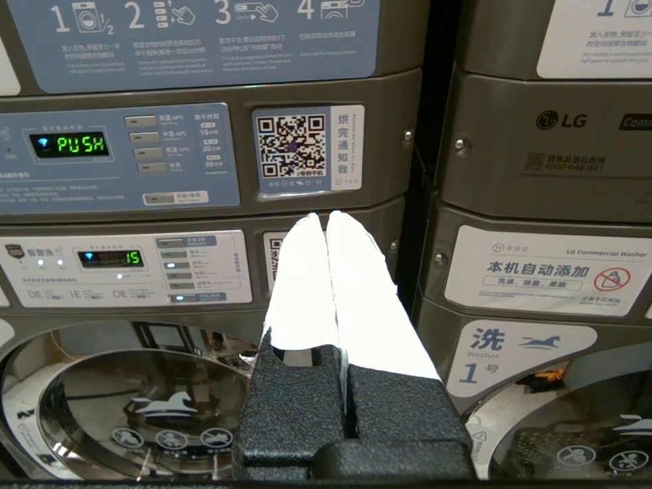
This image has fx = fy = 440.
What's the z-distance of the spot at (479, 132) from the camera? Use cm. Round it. approx. 40 centimeters
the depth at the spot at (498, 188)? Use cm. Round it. approx. 43 centimeters
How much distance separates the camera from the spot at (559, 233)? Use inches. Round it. approx. 18 inches
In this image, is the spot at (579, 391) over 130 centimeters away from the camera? no
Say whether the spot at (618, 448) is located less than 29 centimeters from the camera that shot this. no
